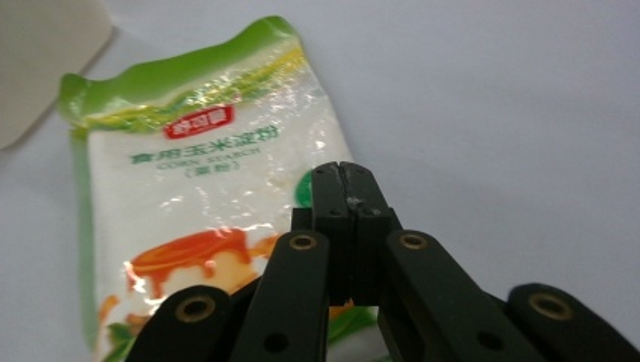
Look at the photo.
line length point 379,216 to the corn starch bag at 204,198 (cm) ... 9.6
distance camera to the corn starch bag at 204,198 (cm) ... 14.9
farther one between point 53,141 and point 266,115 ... point 53,141
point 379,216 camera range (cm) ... 8.1
